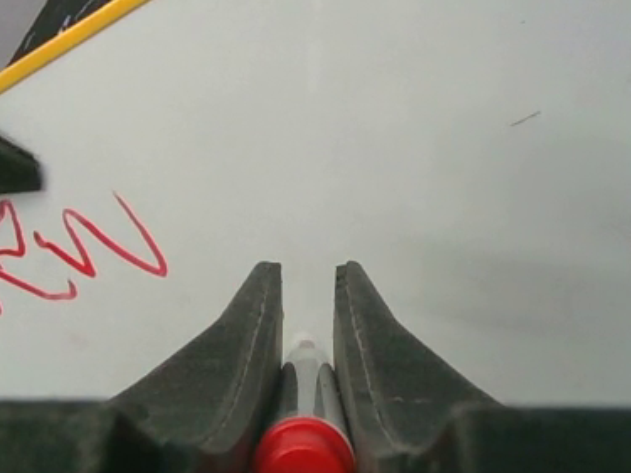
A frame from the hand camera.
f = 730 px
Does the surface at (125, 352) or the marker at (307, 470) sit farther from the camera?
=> surface at (125, 352)
